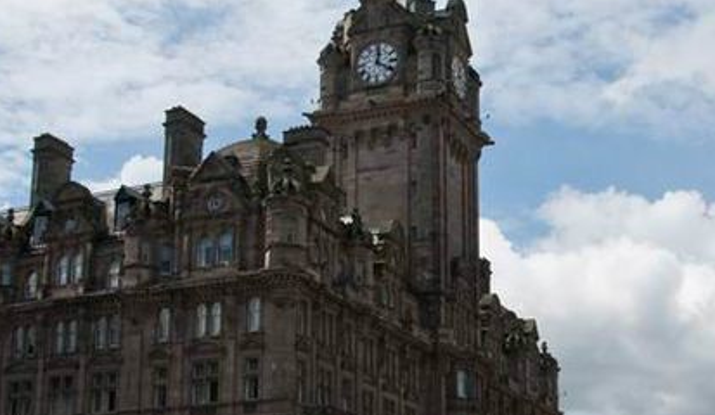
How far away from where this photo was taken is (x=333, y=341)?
7424cm

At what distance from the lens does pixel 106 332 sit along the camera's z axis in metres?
76.0

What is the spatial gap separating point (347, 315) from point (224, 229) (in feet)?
29.2

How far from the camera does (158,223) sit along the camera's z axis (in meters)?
76.2

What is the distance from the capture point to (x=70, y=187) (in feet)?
265

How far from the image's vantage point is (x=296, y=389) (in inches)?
2731

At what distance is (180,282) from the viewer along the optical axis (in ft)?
241

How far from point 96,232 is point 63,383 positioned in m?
9.22

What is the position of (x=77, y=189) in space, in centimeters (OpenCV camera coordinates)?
(-1710, -107, 8047)

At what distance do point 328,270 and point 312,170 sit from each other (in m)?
6.41

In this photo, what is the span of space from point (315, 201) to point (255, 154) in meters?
6.45

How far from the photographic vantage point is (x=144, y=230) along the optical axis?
7604cm

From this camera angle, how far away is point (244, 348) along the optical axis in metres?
70.6

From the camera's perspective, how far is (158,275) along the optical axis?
75.1 m

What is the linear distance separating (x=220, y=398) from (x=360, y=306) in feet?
35.3

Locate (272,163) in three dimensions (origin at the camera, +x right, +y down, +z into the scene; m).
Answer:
(-4.80, -2.48, 74.44)

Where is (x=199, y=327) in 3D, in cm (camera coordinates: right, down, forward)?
(-876, 671, 7255)

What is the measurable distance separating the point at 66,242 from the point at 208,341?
13102mm
